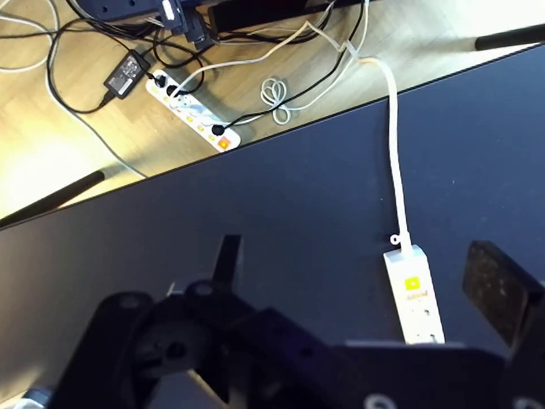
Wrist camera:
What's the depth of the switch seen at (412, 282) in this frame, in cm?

It's roughly 56.4 centimeters from the lens.

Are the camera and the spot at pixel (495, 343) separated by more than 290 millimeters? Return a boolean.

True

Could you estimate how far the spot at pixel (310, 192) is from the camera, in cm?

I'd estimate 56.6 centimeters.

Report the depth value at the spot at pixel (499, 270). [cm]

Maybe 13.6 centimeters.

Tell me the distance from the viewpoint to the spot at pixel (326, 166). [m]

Approximately 0.555 meters.

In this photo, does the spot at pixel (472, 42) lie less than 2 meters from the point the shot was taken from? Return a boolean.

True

